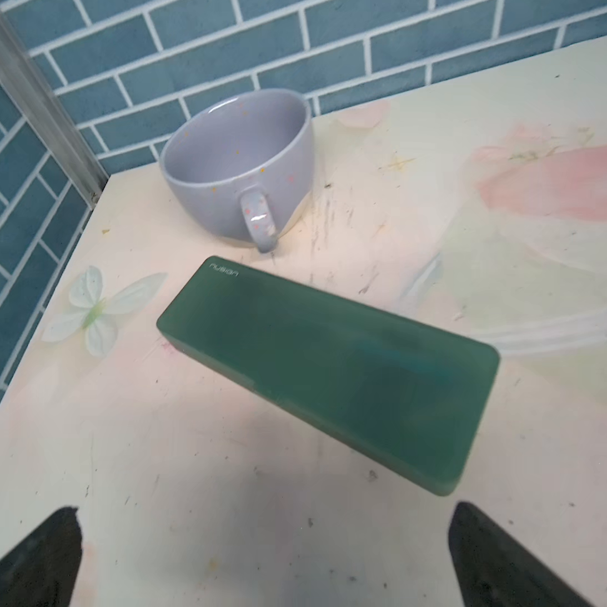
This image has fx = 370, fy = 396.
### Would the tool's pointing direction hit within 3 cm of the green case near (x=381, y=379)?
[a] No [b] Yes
a

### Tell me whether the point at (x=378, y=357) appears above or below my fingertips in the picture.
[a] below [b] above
b

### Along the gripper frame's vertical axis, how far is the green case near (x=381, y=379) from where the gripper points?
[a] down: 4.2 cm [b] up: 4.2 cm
a

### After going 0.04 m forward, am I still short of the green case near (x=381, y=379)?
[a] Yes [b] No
a

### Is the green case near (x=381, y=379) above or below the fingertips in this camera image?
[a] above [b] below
a

